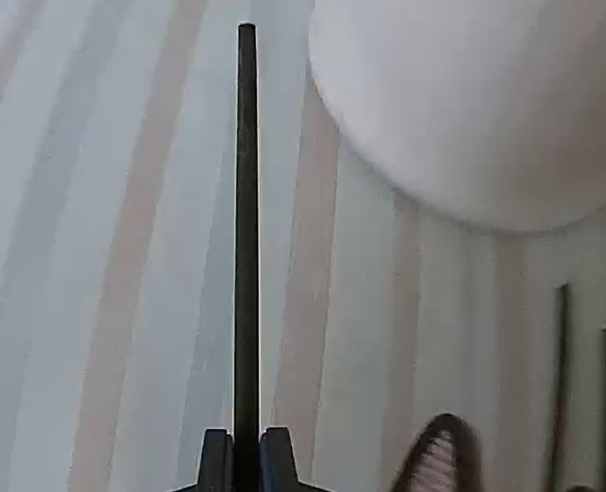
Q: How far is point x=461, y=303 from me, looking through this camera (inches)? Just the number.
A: 9.4
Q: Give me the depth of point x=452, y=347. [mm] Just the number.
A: 230
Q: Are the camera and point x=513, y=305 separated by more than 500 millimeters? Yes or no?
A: No.
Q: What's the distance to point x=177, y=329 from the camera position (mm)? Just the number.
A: 213
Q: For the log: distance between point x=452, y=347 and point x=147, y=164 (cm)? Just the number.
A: 15.6
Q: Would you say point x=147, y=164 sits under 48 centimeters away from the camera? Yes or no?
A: Yes.
